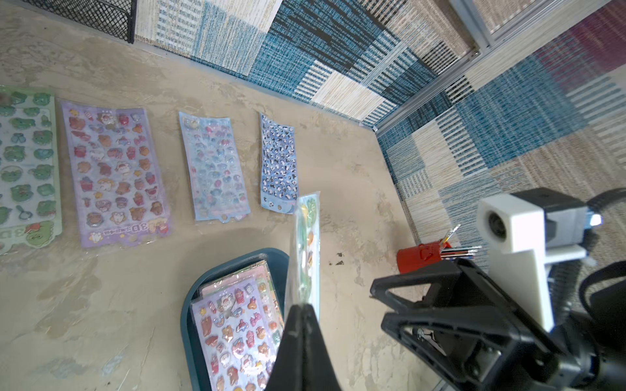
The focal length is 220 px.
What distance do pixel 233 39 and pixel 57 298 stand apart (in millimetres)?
482

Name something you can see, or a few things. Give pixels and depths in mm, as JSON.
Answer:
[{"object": "storage box", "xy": [190, 304], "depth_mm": 268}]

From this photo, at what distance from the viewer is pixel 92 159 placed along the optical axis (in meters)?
0.288

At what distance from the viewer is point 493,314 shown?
152 millimetres

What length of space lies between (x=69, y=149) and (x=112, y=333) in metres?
0.219

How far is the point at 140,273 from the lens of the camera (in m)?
0.274

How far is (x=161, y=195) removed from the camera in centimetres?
31.9

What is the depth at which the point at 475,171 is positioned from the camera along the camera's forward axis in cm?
62.9

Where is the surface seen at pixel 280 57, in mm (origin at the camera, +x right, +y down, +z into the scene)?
(-52, -297, 526)

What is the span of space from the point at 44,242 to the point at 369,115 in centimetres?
82.0

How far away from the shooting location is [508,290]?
0.578ft

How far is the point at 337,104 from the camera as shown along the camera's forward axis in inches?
27.90

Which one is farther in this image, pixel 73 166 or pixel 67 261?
pixel 73 166

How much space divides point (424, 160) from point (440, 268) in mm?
618

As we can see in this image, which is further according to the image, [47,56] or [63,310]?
[47,56]

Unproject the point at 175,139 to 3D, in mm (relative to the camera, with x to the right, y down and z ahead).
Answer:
(-211, -78, 365)

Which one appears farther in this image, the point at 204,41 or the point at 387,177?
the point at 387,177

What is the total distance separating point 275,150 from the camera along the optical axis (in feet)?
1.571
